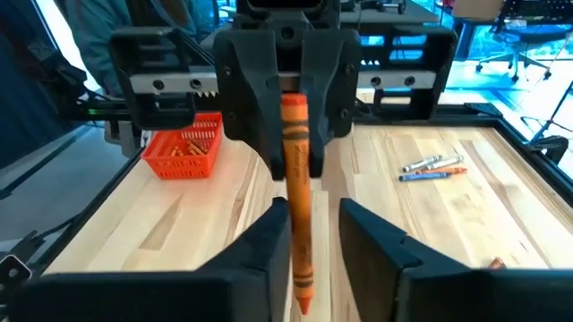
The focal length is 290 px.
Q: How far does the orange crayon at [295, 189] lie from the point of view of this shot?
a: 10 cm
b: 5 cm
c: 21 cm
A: a
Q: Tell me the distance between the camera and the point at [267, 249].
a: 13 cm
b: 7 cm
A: b
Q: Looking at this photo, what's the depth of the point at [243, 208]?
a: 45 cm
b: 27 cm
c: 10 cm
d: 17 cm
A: a
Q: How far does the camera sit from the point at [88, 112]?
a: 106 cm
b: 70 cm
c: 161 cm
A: b
